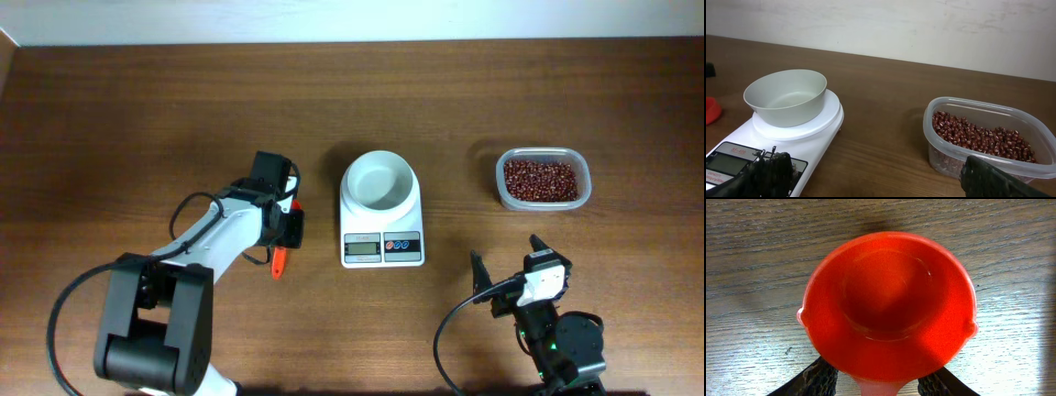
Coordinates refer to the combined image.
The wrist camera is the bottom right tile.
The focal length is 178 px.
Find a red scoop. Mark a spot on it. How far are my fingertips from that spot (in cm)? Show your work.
Where the fingertips would meet: at (879, 361), depth: about 9.5 cm
Red scoop: at (886, 302), depth: about 8.7 cm
Ahead = object depth - fingertip depth = 8.7 - 9.5 = -0.8 cm
Right of the fingertips: about 0.4 cm
Down from the fingertips: about -3.1 cm
Straight-line distance = sqrt(ahead^2 + right^2 + down^2) = sqrt((-0.8)^2 + 0.4^2 + (-3.1)^2) = 3.2 cm
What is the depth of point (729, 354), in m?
0.096
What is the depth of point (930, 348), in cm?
7.4
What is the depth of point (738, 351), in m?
0.095
